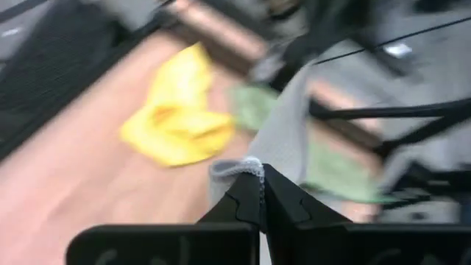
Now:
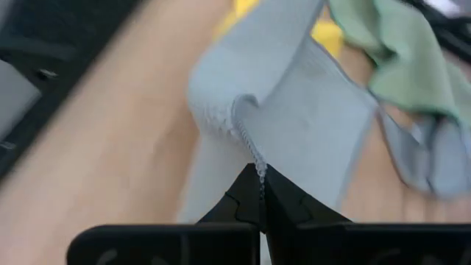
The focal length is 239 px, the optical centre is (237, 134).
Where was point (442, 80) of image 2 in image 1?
[309, 161]
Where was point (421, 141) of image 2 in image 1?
hidden
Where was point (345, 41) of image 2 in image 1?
[240, 127]
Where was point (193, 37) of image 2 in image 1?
[109, 125]
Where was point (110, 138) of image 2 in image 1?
[17, 202]
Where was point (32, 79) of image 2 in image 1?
out of view
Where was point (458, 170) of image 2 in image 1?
hidden
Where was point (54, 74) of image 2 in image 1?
out of view
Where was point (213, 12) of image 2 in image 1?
[130, 106]
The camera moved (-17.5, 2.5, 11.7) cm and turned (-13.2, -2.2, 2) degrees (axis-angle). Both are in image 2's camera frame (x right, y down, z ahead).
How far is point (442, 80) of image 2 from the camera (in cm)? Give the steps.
Same point in image 1: (309, 161)
Lens distortion: small
Without the rotation = (309, 161) rotated by (13.2, 2.2, -2) degrees = (319, 103)
Shift in x = 319 - 442 = -123 px
Pixels from centre = 319 - 237 = 82 px
Depth = (focal length × move right - pixels from centre × move ahead) / shift = (239 × (-17.5) - 82 × 11.7) / (-123) = (-4182.5 - 959.4) / (-123) = -5141.9 / (-123) = 41.8 cm
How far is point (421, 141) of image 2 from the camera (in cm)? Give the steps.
Same point in image 1: hidden, so can't triangulate
Estimated depth ≈ 40.8 cm
